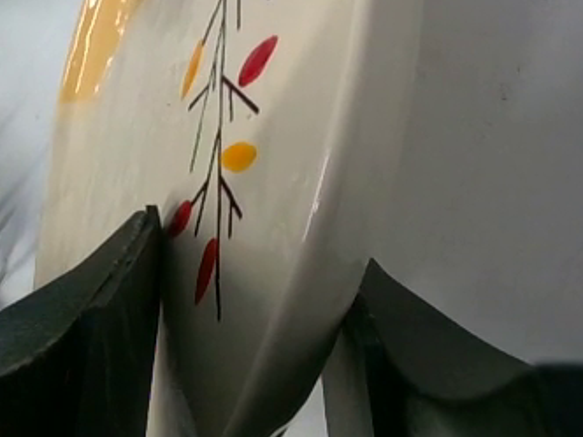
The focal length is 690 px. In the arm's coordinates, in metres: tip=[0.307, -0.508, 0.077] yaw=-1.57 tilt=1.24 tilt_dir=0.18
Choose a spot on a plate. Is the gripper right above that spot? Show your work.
Plate: at (241, 74)
Spot straight below the gripper: (244, 231)
Error right in the picture ≈ 0.014 m
Error up in the picture ≈ 0.024 m
Picture right, in the arm's axes = (cos(yaw), sin(yaw)) = (cos(-1.57), sin(-1.57)) = (0.001, -1.000)
Picture up, in the arm's axes = (-sin(yaw), cos(yaw)) = (1.000, 0.001)
Move = error right × picture right + error up × picture up = 0.014 × (0.001, -1.000) + 0.024 × (1.000, 0.001) = (0.024, -0.014) m
Goal = tip + move = (0.307, -0.508) + (0.024, -0.014) = (0.331, -0.522) m
Distance to move = √(0.024² + (-0.014)²) = 0.028 m
Lined up (within 0.02 m)? 0.028 ≥ 0.02, so no
